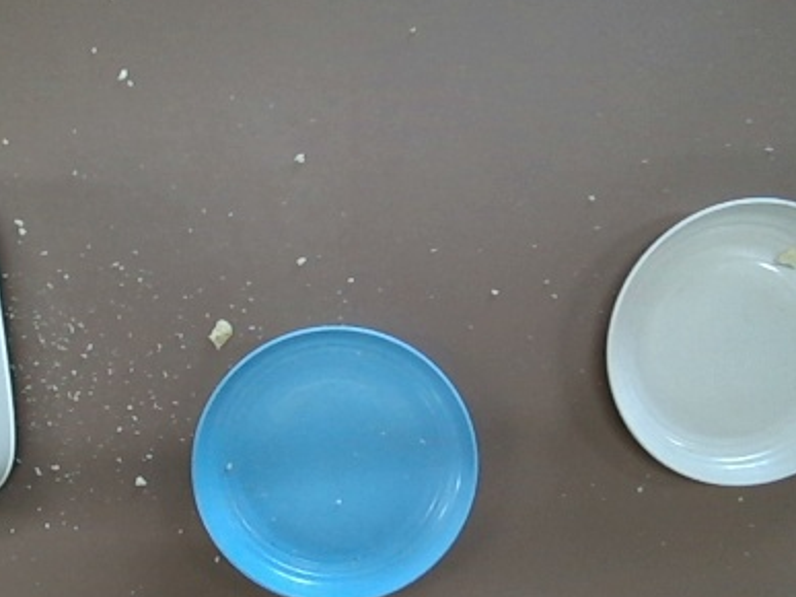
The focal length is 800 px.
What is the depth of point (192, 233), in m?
0.550
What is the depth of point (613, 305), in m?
0.557
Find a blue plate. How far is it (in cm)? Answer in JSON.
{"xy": [338, 441], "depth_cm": 56.7}
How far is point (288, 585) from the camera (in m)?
0.569
